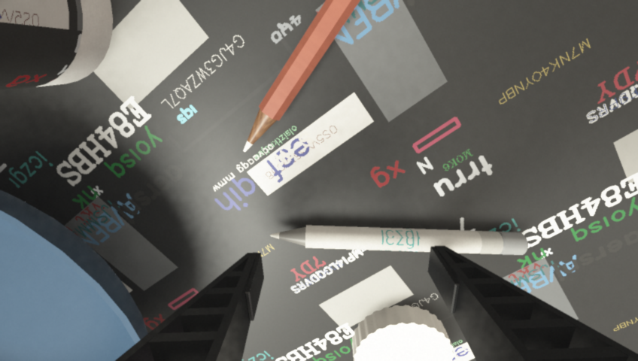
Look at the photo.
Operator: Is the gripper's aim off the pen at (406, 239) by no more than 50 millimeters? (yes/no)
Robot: yes
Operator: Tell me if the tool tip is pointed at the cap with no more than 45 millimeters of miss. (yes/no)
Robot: no
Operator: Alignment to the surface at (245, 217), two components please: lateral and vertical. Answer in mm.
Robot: 47 millimeters to the left, 11 millimeters up
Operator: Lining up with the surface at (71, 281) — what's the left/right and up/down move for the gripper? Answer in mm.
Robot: 140 millimeters to the left, 26 millimeters down
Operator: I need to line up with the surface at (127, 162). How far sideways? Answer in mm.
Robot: 97 millimeters to the left
